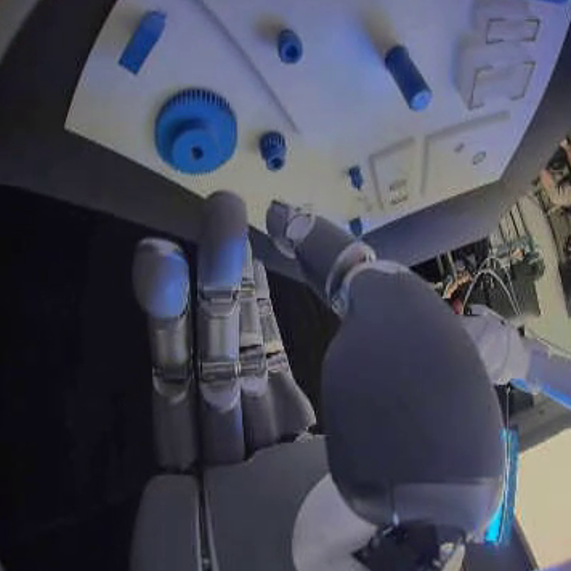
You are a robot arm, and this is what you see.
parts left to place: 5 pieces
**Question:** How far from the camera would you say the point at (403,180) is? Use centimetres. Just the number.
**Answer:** 23.9

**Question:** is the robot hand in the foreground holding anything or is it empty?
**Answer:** it's empty

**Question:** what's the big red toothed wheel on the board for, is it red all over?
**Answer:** it's blue, not red

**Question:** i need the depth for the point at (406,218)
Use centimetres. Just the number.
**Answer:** 34.9

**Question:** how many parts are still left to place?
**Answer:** 5 pieces

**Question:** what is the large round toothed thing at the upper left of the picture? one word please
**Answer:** gear

